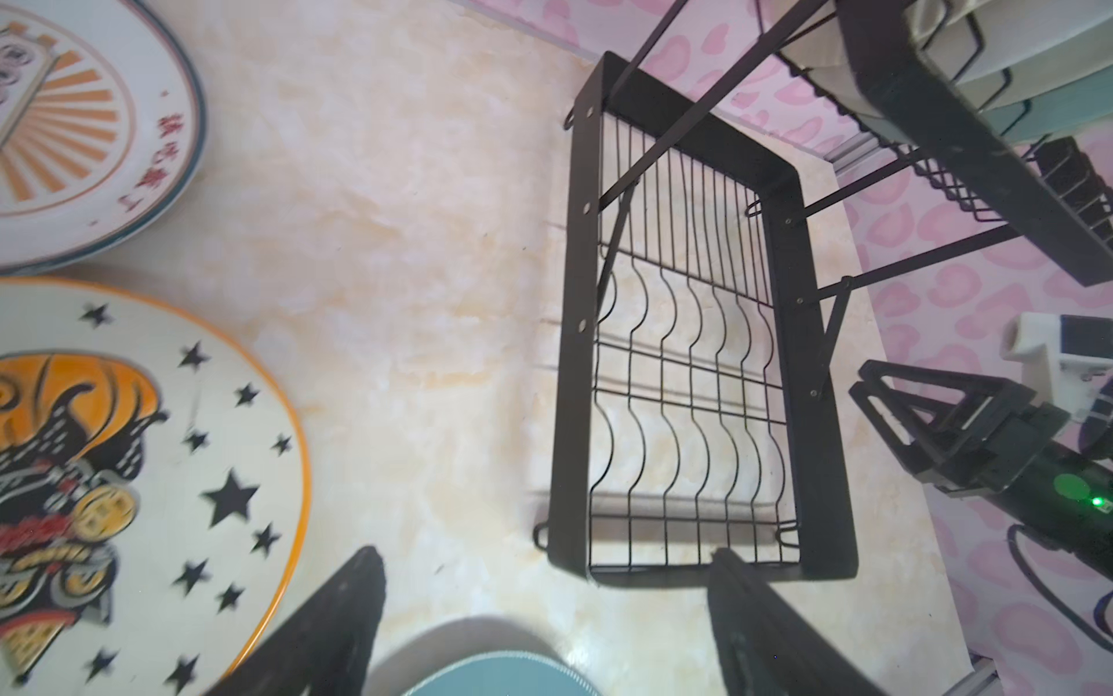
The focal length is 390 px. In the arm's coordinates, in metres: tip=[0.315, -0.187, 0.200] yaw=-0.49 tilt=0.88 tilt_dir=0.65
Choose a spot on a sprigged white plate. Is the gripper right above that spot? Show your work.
Sprigged white plate: at (102, 105)
Where the gripper would land: (407, 516)
Offset right in the image ≈ -0.197 m
Offset up in the image ≈ 0.223 m
Image right, in the arm's axes = (cos(yaw), sin(yaw)) = (cos(-0.49), sin(-0.49)) = (0.882, -0.471)
Image up, in the arm's axes = (-sin(yaw), cos(yaw)) = (0.471, 0.882)
Move = offset right * image right + offset up * image up = -0.197 * (0.882, -0.471) + 0.223 * (0.471, 0.882) = (-0.069, 0.289) m
Goal = tip + move = (0.315, -0.187) + (-0.069, 0.289) = (0.246, 0.102) m
Length of the move = sqrt((-0.069)^2 + 0.289^2) = 0.297 m
Lined up (within 0.02 m)? 0.297 >= 0.02, so no
